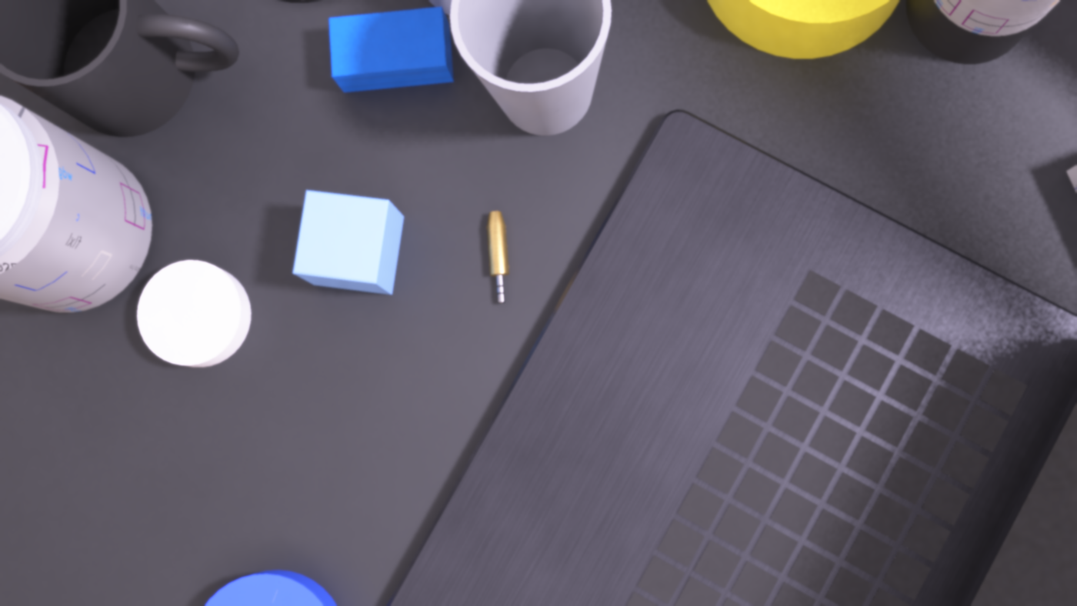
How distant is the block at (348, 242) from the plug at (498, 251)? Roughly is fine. 3 in
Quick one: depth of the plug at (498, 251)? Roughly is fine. 22 in
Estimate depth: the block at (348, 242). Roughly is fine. 21 in
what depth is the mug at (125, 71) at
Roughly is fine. 21 in
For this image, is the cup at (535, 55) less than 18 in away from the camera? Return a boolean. false
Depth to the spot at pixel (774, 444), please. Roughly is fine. 21 in
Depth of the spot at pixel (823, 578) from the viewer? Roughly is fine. 21 in
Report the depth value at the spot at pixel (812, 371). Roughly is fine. 21 in
